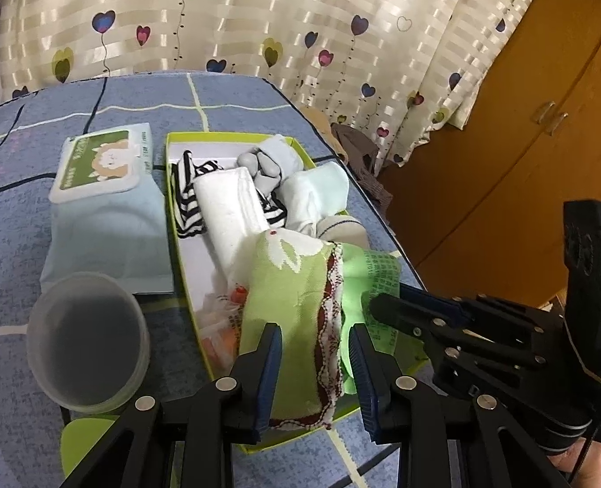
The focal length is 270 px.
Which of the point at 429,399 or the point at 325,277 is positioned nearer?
the point at 429,399

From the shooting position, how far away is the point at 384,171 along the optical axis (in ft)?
3.451

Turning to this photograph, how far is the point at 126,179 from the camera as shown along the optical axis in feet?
0.449

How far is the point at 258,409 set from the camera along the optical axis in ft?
0.230

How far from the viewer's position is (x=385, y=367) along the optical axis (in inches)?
3.28

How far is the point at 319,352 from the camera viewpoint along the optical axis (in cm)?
12.5

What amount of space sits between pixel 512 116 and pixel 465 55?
0.793ft

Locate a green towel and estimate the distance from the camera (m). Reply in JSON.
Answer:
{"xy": [288, 311], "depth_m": 0.136}

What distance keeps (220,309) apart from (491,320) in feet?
0.553

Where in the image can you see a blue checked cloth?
(4, 240)

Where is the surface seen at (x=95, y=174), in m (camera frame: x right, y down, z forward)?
(-0.127, -0.046, 0.130)

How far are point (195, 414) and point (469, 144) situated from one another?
989 millimetres

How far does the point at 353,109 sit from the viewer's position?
819mm

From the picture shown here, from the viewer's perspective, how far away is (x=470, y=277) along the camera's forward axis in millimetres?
832

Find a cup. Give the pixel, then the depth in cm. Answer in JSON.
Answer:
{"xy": [88, 342], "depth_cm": 10.6}

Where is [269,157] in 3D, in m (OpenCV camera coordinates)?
(-0.030, -0.083, 0.251)

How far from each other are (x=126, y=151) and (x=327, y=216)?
0.168 meters

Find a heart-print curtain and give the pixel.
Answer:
(270, 22)

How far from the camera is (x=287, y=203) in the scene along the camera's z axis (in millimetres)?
233

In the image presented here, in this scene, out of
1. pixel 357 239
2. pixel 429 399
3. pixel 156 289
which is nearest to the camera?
pixel 429 399

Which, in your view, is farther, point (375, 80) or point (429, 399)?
point (375, 80)
